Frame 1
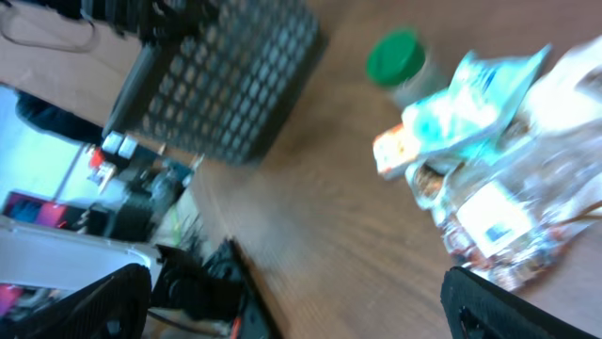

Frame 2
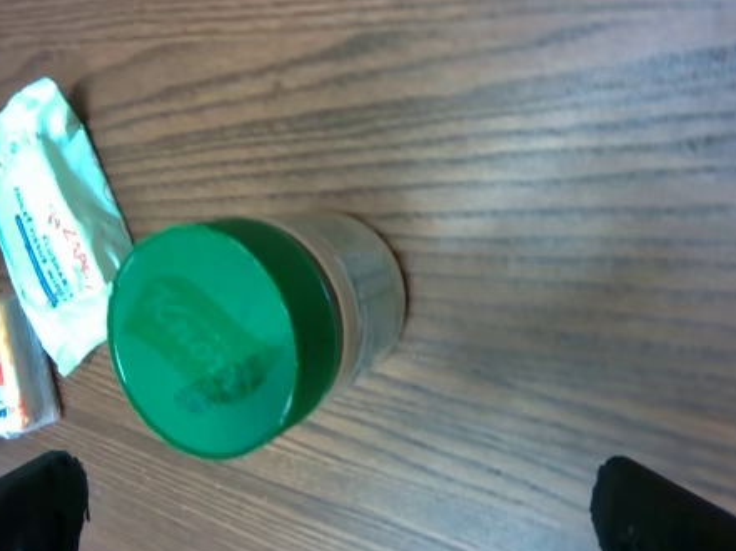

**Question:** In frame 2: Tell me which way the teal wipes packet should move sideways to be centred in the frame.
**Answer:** right

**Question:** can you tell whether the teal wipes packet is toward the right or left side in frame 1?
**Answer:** right

